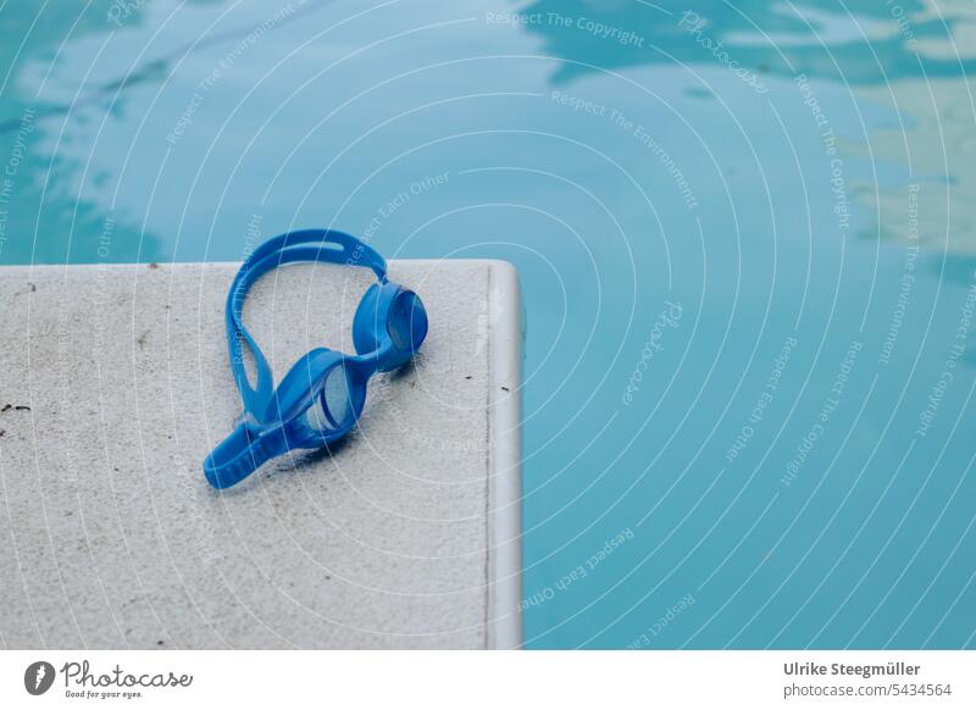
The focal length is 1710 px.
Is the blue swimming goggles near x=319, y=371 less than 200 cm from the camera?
yes
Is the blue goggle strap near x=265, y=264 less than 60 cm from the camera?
no
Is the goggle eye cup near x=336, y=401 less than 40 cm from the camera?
no
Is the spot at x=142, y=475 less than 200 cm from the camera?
yes
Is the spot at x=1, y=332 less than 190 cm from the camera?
yes
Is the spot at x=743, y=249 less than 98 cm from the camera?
no
